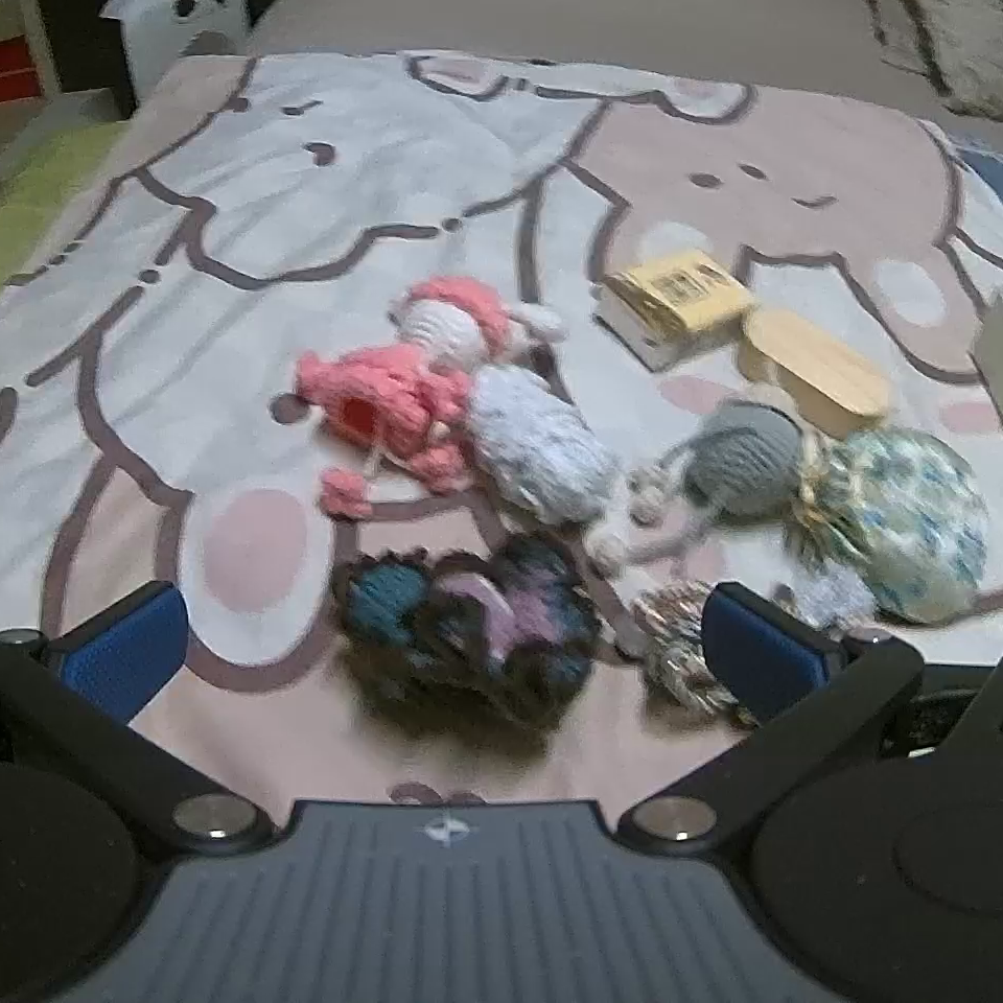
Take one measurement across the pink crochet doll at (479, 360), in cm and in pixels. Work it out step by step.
True size ≈ 11.4 cm
Opposite edges: (350, 441), (553, 315)
Apparent size = sqrt((553 - 350)^2 + (441 - 315)^2) = 239 px
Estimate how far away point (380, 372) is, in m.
0.327
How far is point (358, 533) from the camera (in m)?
0.323
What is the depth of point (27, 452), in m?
0.338
